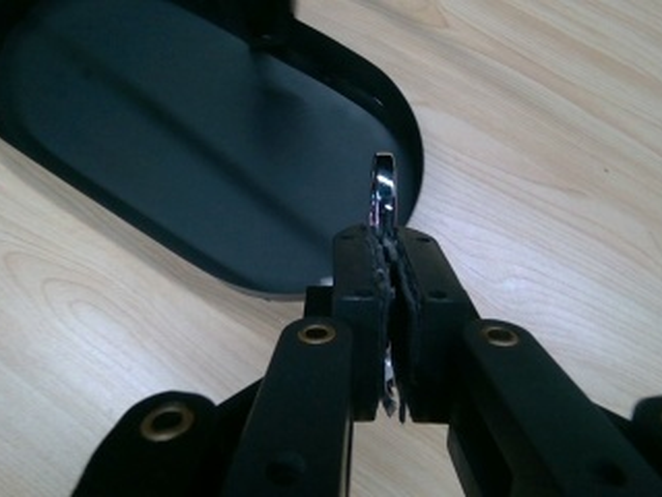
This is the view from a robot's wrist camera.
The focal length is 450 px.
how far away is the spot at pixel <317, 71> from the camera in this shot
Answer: around 29.2 centimetres
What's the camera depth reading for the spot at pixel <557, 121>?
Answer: around 28.9 centimetres
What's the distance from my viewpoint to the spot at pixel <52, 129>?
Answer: around 28.8 centimetres
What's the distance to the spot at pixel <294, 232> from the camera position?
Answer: around 26.7 centimetres
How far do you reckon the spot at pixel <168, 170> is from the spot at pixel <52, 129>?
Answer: around 8.1 centimetres
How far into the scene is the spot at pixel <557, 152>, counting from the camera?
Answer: around 28.3 centimetres
